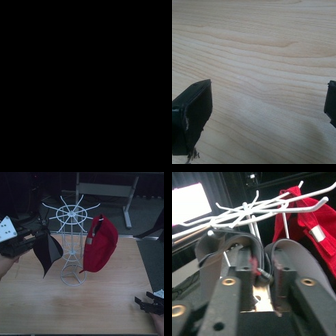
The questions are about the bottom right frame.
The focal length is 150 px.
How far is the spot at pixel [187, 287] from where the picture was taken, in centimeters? Roughly 198.6cm.
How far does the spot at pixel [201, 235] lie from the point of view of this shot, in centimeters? Roughly 119.2cm.
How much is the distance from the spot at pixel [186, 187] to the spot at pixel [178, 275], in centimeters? Roughly 98.4cm.
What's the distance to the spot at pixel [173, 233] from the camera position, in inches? Roughly 61.9in.
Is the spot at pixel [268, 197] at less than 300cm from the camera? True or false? True.
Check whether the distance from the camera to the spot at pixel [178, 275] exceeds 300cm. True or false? False.
